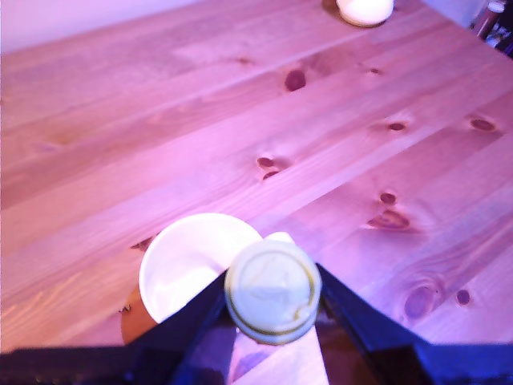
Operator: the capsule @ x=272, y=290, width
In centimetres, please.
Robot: 3.0 cm
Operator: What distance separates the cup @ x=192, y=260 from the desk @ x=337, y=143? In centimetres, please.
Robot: 21.2 cm
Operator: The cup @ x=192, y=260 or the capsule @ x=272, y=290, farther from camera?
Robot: the cup
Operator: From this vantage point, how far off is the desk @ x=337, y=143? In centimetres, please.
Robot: 40.3 cm
